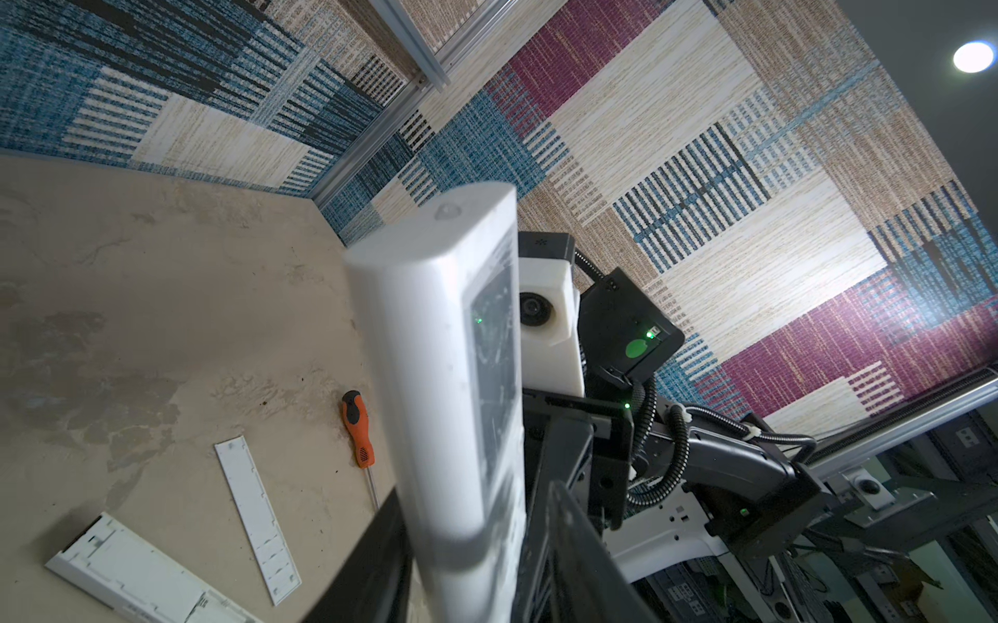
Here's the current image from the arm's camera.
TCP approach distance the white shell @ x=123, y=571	7.8 centimeters
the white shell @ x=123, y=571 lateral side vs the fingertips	left
